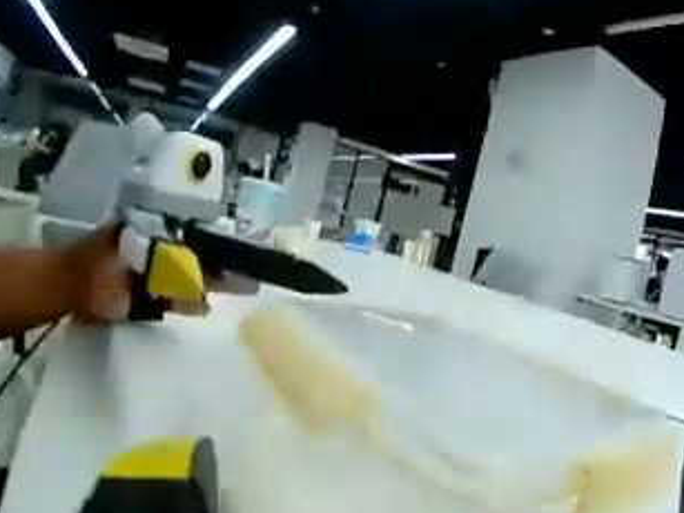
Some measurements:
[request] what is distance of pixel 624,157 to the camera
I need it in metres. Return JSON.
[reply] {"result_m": 3.04}
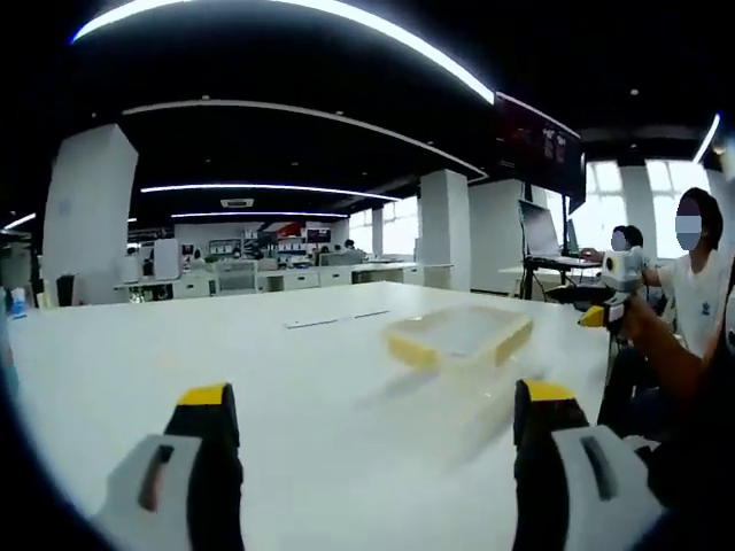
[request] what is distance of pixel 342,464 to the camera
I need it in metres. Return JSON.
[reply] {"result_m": 0.15}
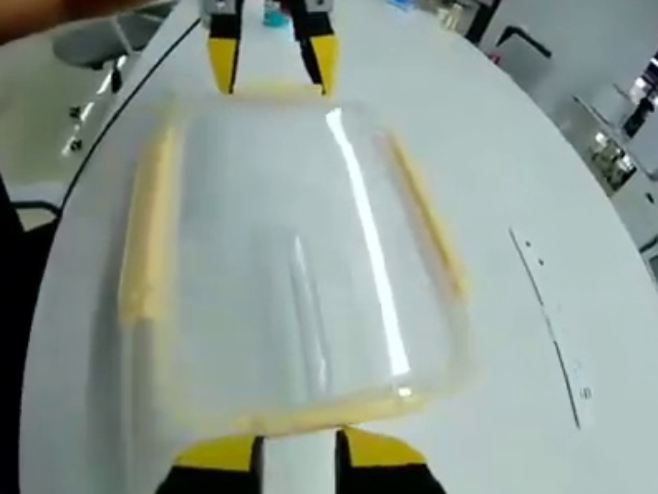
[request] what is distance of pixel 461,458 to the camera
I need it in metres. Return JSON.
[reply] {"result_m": 0.25}
